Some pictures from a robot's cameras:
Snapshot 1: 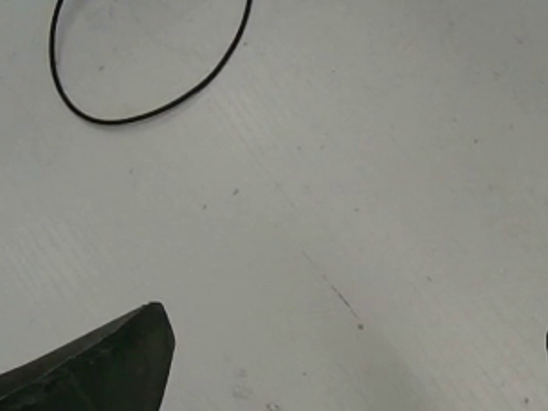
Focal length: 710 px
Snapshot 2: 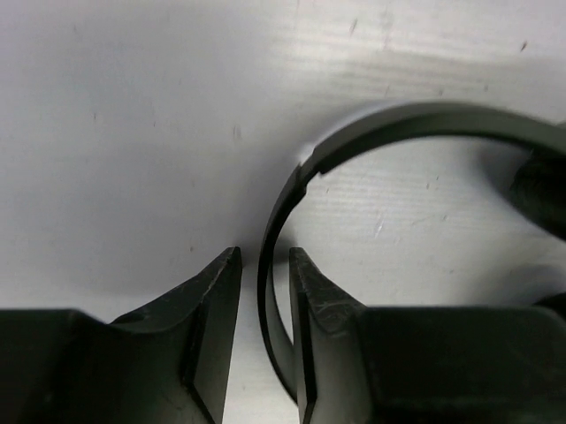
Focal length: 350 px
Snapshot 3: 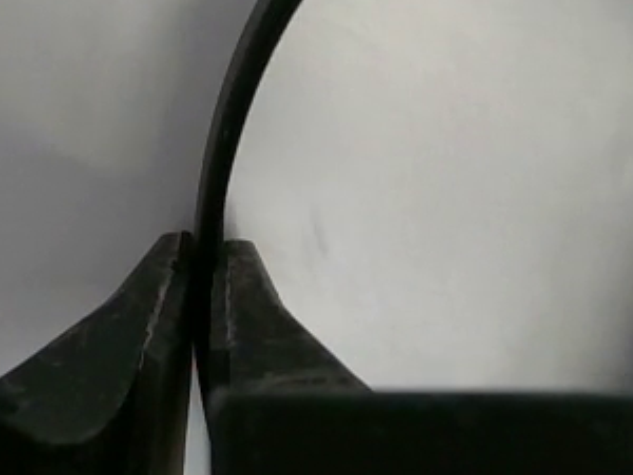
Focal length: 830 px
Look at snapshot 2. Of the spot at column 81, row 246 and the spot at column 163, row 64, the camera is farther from the spot at column 81, row 246.
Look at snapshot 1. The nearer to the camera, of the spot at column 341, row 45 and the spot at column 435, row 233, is the spot at column 435, row 233.
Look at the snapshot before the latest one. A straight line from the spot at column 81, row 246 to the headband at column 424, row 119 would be 0.14m long.
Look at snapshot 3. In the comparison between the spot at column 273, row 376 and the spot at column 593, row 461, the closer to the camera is the spot at column 593, row 461.
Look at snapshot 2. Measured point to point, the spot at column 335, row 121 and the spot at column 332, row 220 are 0.04m apart.
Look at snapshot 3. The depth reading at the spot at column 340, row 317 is 0.17m.
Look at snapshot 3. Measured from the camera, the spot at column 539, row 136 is 0.16m away.
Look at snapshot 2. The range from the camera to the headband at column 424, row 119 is 0.13m.
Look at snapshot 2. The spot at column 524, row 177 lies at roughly 0.14m from the camera.
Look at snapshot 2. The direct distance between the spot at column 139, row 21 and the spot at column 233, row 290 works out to 0.10m.
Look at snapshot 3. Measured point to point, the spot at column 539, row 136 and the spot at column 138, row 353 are 0.10m apart.
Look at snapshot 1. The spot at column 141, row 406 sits 0.14m from the camera.
